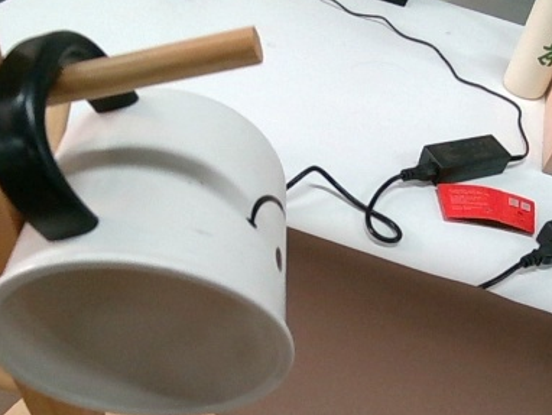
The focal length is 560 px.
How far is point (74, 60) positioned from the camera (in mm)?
173

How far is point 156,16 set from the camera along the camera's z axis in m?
0.88

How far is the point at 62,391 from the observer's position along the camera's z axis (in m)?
0.20

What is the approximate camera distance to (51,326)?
0.20 meters

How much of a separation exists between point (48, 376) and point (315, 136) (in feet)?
1.79

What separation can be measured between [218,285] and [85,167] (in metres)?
0.06

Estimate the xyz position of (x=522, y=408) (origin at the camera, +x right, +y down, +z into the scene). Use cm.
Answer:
(21.1, 17.2, 44.5)

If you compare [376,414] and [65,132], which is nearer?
[65,132]

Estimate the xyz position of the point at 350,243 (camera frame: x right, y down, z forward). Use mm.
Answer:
(78, 38, 581)

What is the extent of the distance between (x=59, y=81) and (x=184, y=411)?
12.4 cm

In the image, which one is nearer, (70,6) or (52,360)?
(52,360)

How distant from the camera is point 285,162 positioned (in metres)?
0.67

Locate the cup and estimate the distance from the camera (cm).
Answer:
[149,259], 15.1 cm

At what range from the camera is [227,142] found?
0.20 m

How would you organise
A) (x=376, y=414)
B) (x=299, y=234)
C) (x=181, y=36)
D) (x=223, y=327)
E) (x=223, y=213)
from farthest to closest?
(x=181, y=36)
(x=299, y=234)
(x=376, y=414)
(x=223, y=327)
(x=223, y=213)

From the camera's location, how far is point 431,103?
0.80 meters

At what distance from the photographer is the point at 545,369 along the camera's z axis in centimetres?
47.6

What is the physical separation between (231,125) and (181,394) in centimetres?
10.3
